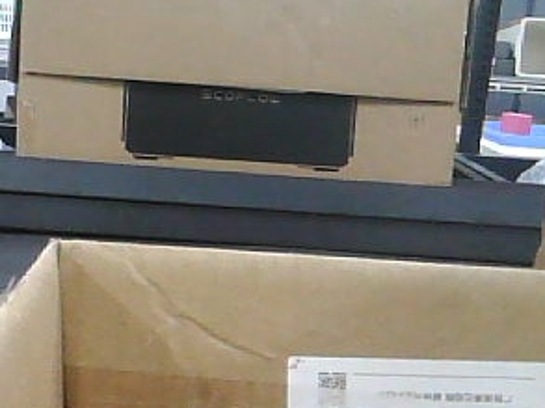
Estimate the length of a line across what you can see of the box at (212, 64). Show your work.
Physical span ~ 46.8 cm
Edges: (17, 51), (461, 81)
Span in pixels = sqrt((461 - 17)**2 + (81 - 51)**2) = 445 px
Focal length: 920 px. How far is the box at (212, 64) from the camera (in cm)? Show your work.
Depth = focal length * physical span / span in pixels = 920 * 46.8 / 445 = 96.8 cm
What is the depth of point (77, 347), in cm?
41.0
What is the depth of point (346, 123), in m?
0.980
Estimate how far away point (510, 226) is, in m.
0.957
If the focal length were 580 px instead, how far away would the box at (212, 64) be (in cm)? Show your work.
Depth = focal length * physical span / span in pixels = 580 * 46.8 / 445 = 61.0 cm
